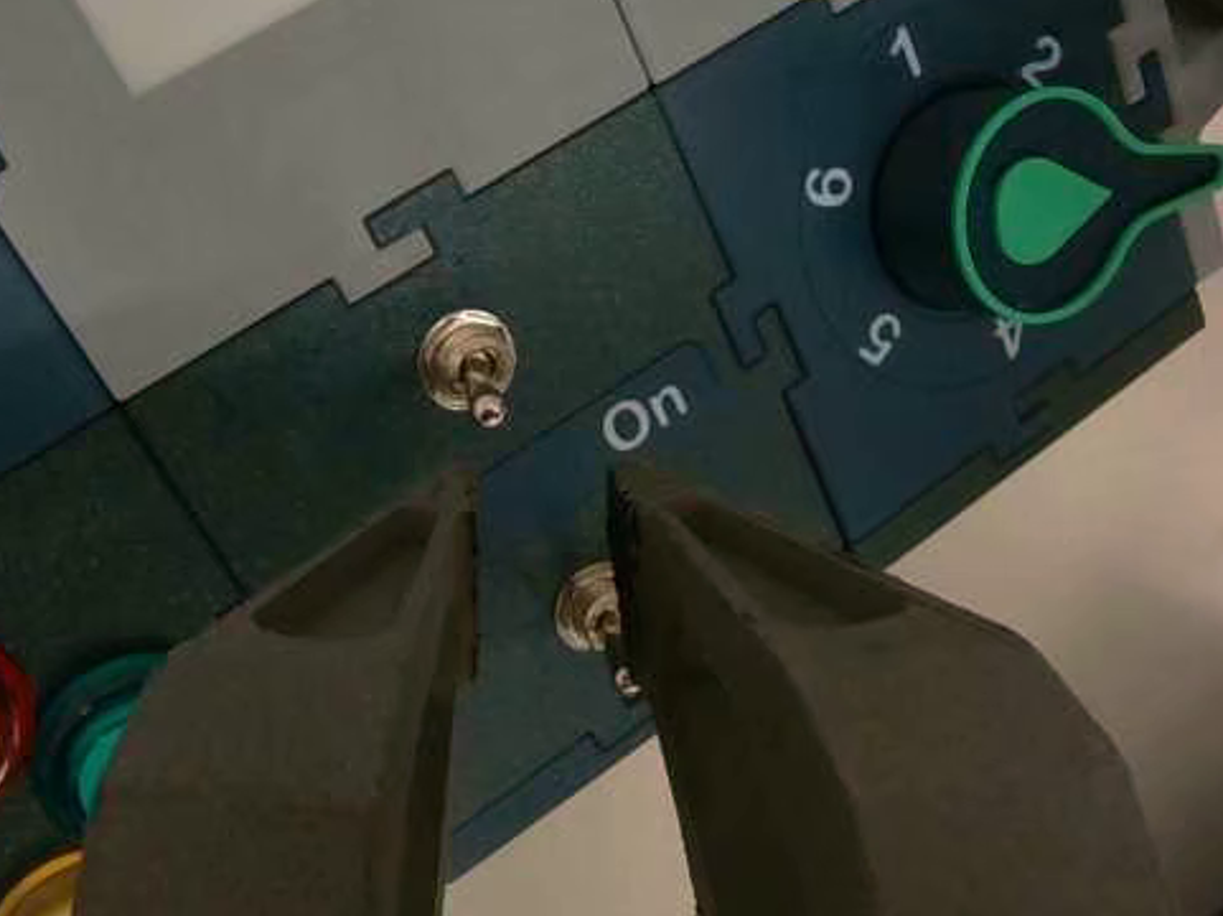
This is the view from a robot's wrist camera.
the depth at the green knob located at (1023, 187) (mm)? 198
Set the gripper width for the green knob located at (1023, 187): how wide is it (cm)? 5.3
